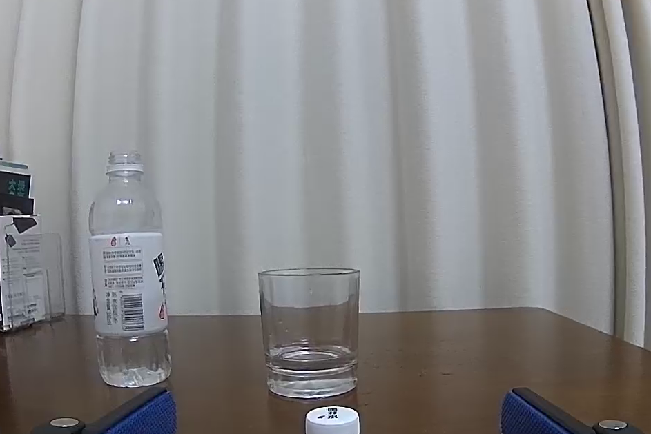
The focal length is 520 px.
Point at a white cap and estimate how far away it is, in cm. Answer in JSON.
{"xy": [329, 423], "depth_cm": 26.3}
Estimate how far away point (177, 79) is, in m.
0.728
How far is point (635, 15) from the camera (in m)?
0.660
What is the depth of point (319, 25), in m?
0.737
